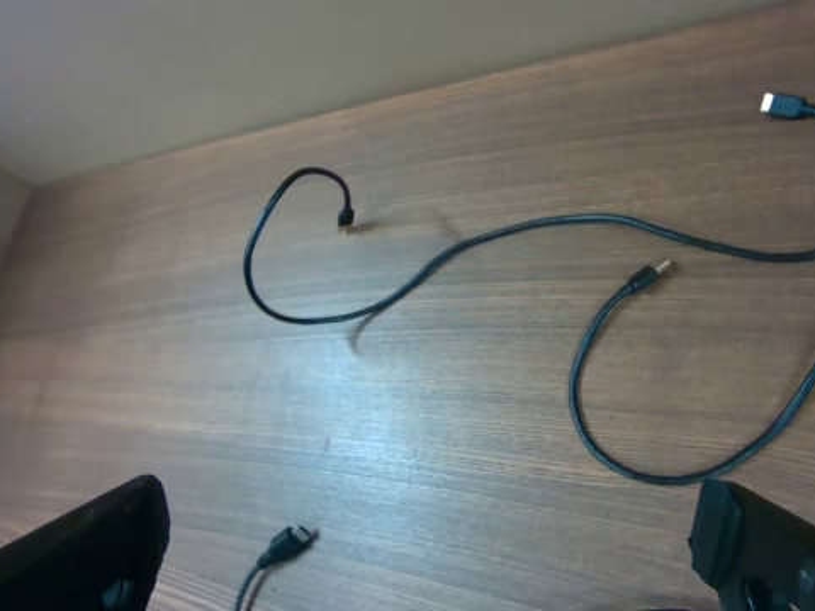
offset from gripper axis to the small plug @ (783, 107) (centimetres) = 25 right / 4 up
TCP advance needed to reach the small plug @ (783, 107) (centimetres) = 35
